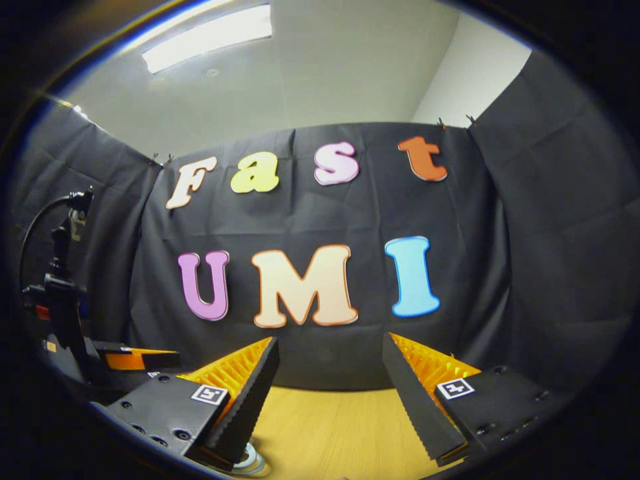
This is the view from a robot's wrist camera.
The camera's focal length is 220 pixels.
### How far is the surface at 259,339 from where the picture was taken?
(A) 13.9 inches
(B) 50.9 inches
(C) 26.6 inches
C

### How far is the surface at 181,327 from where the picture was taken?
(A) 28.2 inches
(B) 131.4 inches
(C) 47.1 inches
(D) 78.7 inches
A

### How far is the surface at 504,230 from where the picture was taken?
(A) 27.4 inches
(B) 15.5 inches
A

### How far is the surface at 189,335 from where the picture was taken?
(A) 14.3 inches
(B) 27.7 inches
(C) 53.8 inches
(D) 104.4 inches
B

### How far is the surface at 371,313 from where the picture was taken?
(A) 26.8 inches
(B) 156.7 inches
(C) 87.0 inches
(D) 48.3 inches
A

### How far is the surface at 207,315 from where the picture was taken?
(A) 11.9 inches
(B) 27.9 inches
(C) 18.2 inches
B

